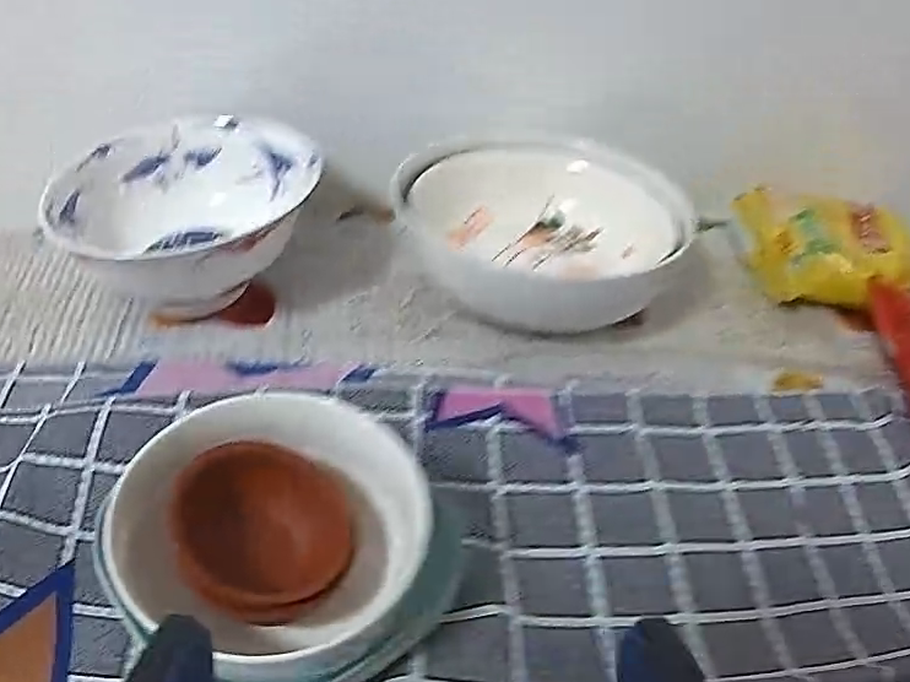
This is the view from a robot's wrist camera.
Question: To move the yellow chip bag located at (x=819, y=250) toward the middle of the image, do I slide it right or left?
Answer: left

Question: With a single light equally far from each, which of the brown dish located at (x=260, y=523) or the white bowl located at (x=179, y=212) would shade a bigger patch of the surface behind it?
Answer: the white bowl

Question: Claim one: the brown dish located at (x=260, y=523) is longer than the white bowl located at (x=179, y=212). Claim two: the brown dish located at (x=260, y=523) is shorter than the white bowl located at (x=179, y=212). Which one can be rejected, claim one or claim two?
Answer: claim one

